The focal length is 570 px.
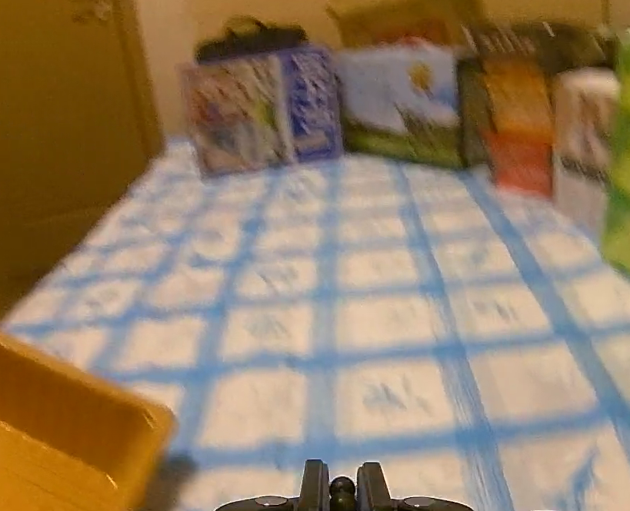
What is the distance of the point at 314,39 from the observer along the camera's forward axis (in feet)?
5.738

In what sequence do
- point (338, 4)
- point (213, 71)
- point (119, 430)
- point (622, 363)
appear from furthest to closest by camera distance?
point (338, 4) > point (213, 71) > point (622, 363) > point (119, 430)

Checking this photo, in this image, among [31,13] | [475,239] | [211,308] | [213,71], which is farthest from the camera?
[31,13]

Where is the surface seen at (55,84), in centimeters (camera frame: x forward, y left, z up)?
(191.0, 95.4, 65.6)

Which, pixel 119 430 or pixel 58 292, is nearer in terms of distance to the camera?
pixel 119 430

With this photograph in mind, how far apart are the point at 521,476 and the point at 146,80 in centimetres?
189.1

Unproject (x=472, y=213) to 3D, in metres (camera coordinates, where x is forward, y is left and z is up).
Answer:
(0.755, -0.211, 0.060)

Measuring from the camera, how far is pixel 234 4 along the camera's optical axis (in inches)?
68.19

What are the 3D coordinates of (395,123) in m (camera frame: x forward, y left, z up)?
(0.997, -0.140, 0.237)

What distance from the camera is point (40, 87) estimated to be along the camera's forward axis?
1914 millimetres

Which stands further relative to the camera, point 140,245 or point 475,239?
point 140,245

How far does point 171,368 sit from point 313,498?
43.1cm

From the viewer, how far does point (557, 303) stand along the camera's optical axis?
51.4 centimetres

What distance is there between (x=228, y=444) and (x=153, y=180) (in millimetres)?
885

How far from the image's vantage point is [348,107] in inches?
42.43

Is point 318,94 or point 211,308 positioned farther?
point 318,94

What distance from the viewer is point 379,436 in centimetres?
38.6

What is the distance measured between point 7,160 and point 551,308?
213.8 cm

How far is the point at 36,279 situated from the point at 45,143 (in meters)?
0.571

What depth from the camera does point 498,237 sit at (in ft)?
2.189

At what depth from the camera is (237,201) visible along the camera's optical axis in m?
0.934

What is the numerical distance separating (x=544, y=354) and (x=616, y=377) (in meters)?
0.066

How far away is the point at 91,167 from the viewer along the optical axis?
2029mm
